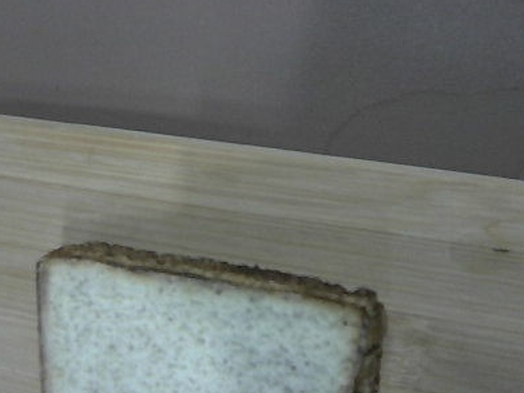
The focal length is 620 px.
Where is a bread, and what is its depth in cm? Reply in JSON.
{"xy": [167, 349], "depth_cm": 16.3}
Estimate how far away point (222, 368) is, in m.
0.16
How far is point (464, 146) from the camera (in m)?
0.19
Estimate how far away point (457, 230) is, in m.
0.18
